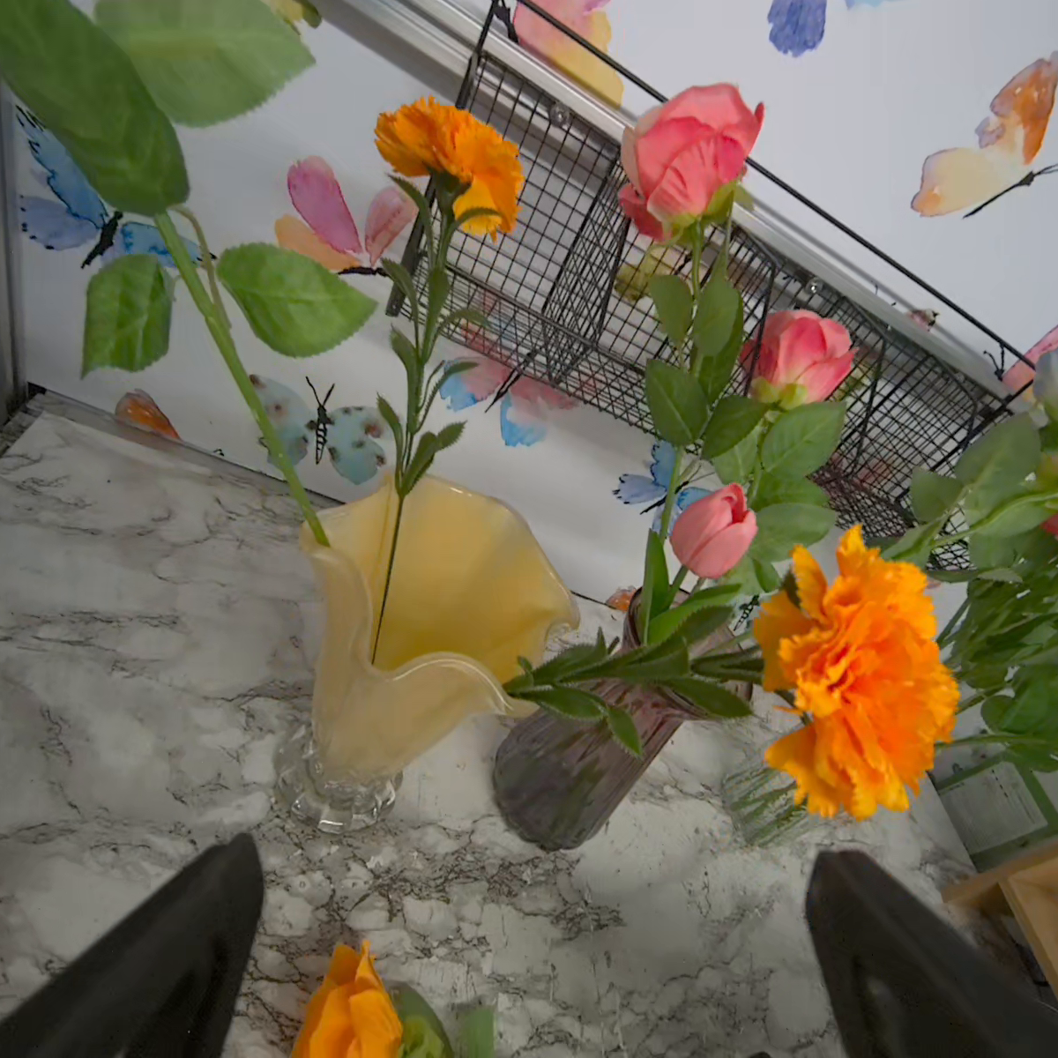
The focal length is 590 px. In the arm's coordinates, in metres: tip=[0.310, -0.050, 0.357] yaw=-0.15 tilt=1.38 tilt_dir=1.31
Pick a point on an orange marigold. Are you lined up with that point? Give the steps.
Orange marigold: at (851, 637)
Going straight down, the gripper lands: below the picture
Gap right in the picture ≈ 0.085 m
Gap up in the picture ≈ 0.064 m
Picture right, in the arm's axes = (cos(yaw), sin(yaw)) = (cos(-0.15), sin(-0.15)) = (0.989, -0.149)
Picture up, in the arm's axes = (-sin(yaw), cos(yaw)) = (0.149, 0.989)
Move = gap right * picture right + gap up * picture up = 0.085 * (0.989, -0.149) + 0.064 * (0.149, 0.989) = (0.094, 0.051) m
New position = tip + move = (0.310, -0.050) + (0.094, 0.051) = (0.404, 0.001) m
Distance to move = sqrt(0.094^2 + 0.051^2) = 0.107 m
Lined up (within 0.02 m)? 0.107 >= 0.02, so no
